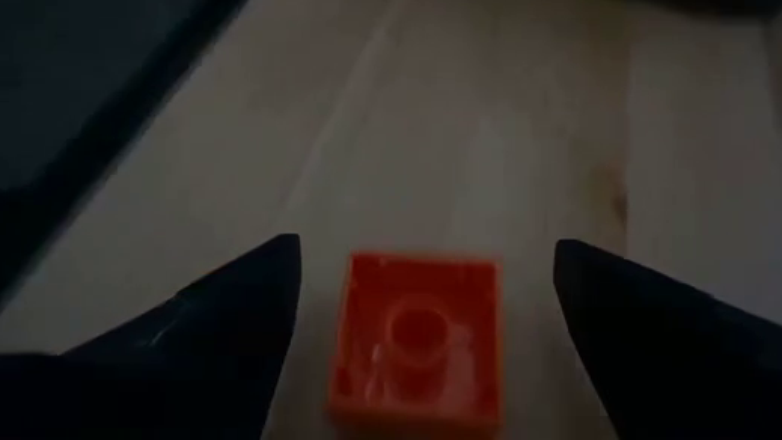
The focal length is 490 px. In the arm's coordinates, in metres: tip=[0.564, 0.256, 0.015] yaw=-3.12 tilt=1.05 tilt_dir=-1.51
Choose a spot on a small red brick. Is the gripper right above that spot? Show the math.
Small red brick: at (415, 339)
Spot straight below the gripper: (433, 287)
Offset right in the picture ≈ -0.005 m
Offset up in the picture ≈ -0.021 m
Picture right, in the arm's axes = (cos(yaw), sin(yaw)) = (cos(-3.12), sin(-3.12)) = (-1.000, -0.022)
Picture up, in the arm's axes = (-sin(yaw), cos(yaw)) = (0.022, -1.000)
Move = offset right × picture right + offset up × picture up = -0.005 × (-1.000, -0.022) + (-0.021) × (0.022, -1.000) = (0.005, 0.021) m
New position = tip + move = (0.564, 0.256) + (0.005, 0.021) = (0.569, 0.277) m
Length of the move = √(0.005² + 0.021²) = 0.022 m
Lined up (within 0.02 m)? 0.022 ≥ 0.02, so no
